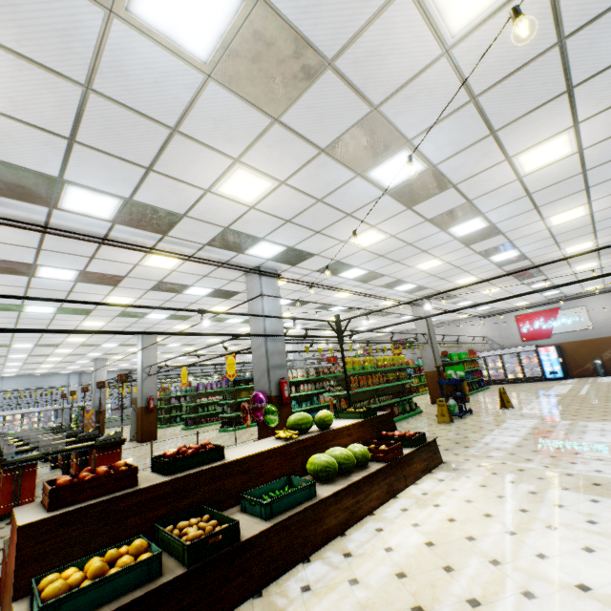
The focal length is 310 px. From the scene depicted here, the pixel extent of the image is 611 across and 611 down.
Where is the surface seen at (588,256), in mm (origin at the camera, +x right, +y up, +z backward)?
(10402, 1807, -11227)

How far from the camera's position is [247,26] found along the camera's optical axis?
109 inches

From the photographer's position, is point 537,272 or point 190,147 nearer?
point 190,147

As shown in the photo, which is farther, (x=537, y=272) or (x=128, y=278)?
(x=537, y=272)

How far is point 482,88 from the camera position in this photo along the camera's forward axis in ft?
12.2

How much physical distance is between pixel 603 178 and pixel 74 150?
30.0 feet

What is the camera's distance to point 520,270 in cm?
557

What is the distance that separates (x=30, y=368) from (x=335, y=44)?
2822 cm

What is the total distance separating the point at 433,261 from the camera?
9695mm

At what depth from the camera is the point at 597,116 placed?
441 centimetres

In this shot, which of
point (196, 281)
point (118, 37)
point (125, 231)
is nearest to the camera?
point (118, 37)

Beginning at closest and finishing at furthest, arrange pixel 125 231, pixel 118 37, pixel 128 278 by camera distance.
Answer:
pixel 118 37, pixel 125 231, pixel 128 278

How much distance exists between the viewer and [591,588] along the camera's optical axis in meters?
2.39

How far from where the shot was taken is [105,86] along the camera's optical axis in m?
3.15

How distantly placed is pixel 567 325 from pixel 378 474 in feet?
70.0

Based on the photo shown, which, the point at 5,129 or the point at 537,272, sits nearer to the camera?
the point at 5,129

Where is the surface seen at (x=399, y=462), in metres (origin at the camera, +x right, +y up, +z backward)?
(1.52, -2.54, -4.95)

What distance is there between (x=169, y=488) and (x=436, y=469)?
4555 millimetres

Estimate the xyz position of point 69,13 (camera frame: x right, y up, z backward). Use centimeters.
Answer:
(-197, 243, -254)

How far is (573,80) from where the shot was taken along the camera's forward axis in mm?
3764

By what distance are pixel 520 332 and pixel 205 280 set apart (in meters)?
21.5

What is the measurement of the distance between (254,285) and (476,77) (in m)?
6.30

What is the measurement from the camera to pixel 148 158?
4.17 meters
